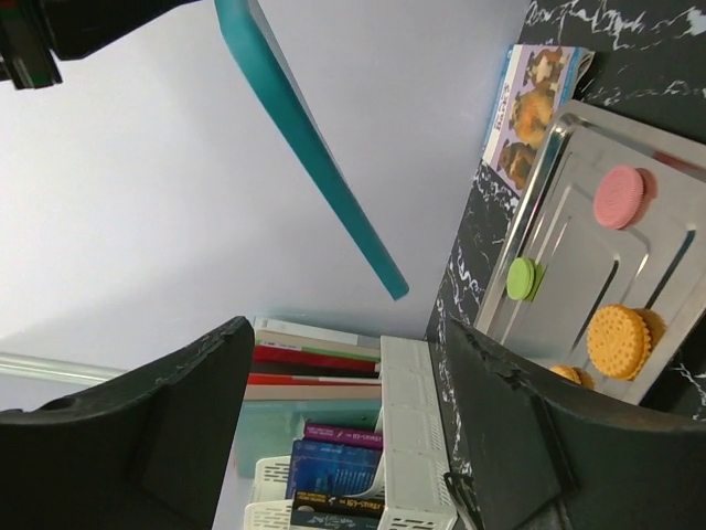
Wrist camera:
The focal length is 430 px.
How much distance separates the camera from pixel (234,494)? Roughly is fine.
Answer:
30 inches
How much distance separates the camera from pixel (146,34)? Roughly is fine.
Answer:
22 inches
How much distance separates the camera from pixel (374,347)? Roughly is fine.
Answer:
30 inches
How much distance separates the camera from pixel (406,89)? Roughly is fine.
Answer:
24 inches
